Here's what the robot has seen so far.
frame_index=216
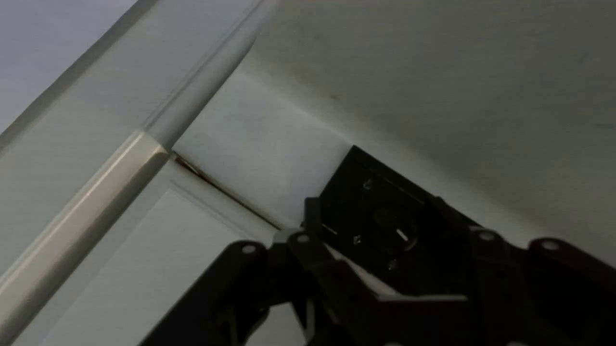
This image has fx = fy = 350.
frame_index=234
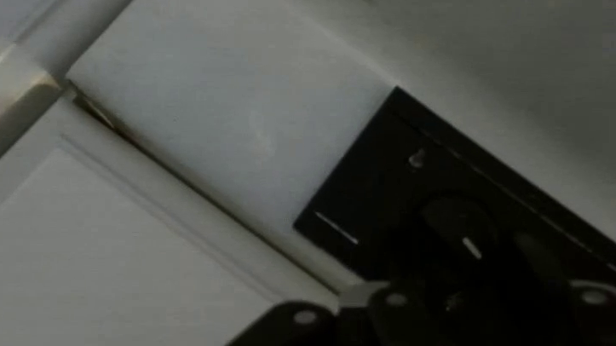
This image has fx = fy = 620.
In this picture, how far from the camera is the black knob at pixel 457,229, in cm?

17.0 cm.

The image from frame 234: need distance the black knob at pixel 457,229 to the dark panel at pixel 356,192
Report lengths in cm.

3.0 cm.

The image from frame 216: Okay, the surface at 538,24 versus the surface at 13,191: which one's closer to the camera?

The surface at 538,24.

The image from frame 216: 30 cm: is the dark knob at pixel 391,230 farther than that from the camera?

No.

